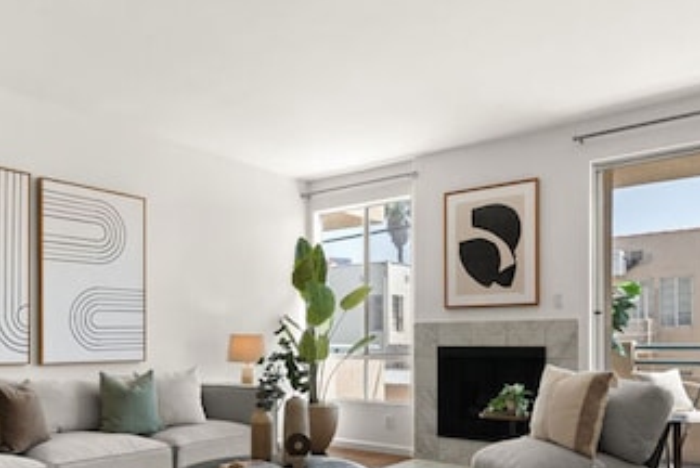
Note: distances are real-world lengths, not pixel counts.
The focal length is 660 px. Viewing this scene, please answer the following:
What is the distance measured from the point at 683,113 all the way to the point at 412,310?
97.3 inches

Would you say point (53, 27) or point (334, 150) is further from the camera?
point (334, 150)

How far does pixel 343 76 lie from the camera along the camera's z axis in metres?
4.19

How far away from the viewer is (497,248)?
5.40 metres

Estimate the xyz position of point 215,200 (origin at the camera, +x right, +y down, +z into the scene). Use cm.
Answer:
(-117, -27, 565)

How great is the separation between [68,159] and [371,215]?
2881mm

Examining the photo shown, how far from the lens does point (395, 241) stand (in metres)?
6.24

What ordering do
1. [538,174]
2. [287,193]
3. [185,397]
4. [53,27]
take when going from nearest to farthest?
1. [53,27]
2. [185,397]
3. [538,174]
4. [287,193]

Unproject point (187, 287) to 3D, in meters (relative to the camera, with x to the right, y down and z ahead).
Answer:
(-1.34, 0.44, 5.27)

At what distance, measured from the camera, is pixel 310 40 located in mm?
3673

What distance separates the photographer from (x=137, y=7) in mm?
3261

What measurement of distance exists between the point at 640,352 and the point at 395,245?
225cm

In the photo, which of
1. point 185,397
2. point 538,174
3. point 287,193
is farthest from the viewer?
point 287,193

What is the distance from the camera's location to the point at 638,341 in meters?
5.12

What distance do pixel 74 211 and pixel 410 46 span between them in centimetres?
247

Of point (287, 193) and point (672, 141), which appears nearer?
point (672, 141)

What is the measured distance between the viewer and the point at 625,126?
4.94 m

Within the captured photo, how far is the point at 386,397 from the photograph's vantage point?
6.03m

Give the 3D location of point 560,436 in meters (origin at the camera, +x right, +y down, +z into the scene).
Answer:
(1.04, 1.02, 3.26)

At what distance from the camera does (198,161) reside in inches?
218

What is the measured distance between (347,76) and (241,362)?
254cm

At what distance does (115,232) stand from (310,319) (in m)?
1.58

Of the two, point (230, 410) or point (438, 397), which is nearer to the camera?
point (230, 410)
